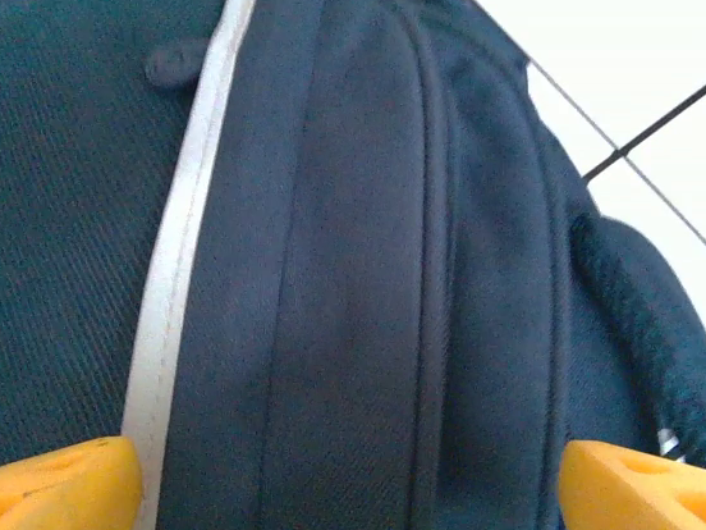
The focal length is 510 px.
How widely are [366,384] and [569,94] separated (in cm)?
18.2

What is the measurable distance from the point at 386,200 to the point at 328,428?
50 mm

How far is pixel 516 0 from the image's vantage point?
0.779 ft

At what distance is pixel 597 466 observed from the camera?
0.082m

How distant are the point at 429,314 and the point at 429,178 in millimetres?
31

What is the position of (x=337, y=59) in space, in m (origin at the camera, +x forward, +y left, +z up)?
(0.127, 0.004, 0.051)

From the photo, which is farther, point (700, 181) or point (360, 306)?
point (700, 181)

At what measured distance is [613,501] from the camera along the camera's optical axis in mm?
78

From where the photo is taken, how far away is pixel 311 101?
0.403ft

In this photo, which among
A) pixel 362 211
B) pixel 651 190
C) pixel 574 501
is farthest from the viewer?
pixel 651 190

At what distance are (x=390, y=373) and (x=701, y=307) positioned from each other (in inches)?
6.36

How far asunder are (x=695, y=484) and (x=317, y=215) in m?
0.082

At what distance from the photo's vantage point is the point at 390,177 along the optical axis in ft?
0.377

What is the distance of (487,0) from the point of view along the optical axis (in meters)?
0.238

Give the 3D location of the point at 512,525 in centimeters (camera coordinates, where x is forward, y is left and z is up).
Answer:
(10.8, -3.5, -5.6)

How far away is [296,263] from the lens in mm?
110

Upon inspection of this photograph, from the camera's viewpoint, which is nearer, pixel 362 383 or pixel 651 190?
pixel 362 383

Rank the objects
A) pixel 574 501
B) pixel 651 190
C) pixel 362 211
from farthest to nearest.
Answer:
pixel 651 190
pixel 362 211
pixel 574 501

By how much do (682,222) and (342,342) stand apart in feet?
0.575

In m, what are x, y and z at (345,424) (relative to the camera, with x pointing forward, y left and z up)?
(0.101, 0.001, -0.032)

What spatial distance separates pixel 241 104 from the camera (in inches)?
4.77

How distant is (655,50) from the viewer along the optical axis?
0.230 m

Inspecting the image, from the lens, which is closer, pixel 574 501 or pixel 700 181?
pixel 574 501
